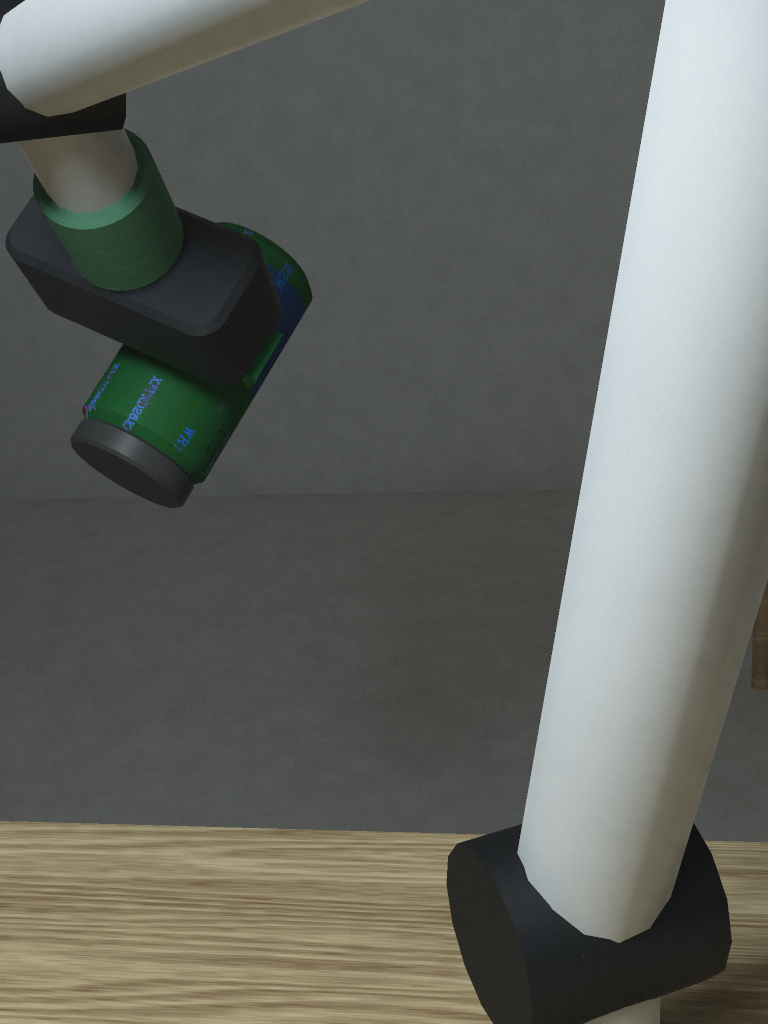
1. depth from camera for pixel [51, 330]
No need to be exact.
323 cm
2. Does the gap between the lens and pixel [683, 39] exceed 12 cm?
yes
3. What's the distance from my viewpoint to pixel [512, 865]? No need to be exact.
35 cm
4. Pixel [533, 929] or pixel [97, 461], farther from camera?
pixel [97, 461]
5. From pixel [610, 460], how far is pixel [402, 702]? No need to be exact.
212 cm
